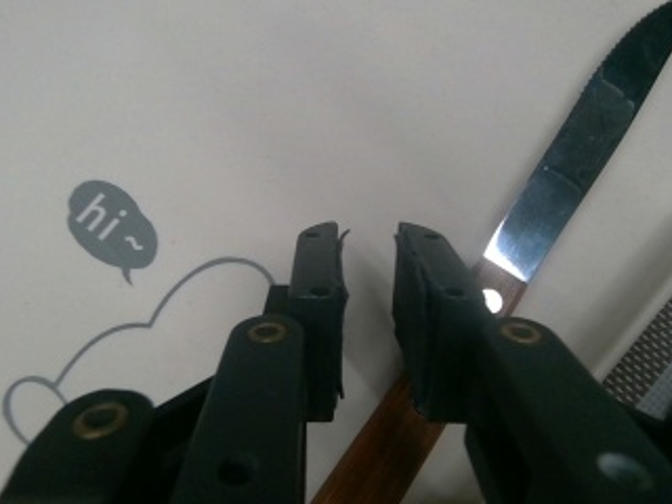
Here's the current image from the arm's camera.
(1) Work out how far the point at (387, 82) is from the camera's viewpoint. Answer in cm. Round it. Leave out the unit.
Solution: 13
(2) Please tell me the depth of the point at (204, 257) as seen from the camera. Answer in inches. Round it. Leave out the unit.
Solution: 5
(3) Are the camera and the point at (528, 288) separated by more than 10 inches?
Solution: No.
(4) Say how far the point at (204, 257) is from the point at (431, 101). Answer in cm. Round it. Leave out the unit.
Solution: 8
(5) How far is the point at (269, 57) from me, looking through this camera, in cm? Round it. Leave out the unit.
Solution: 14
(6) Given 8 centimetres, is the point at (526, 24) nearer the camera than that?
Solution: No.
